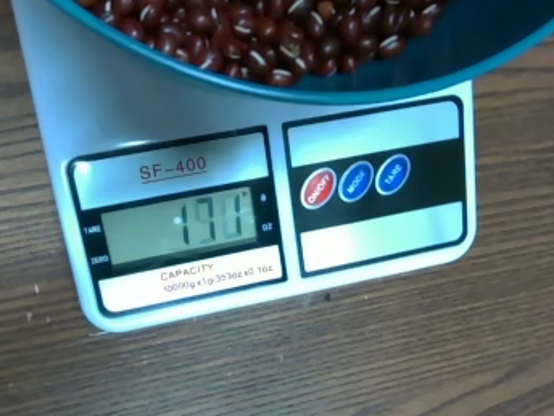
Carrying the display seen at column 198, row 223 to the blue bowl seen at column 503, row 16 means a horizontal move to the right in the frame.
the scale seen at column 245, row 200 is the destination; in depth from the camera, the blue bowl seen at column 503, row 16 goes farther
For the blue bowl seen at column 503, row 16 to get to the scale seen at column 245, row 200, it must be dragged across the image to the left.
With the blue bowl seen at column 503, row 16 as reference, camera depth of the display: farther.
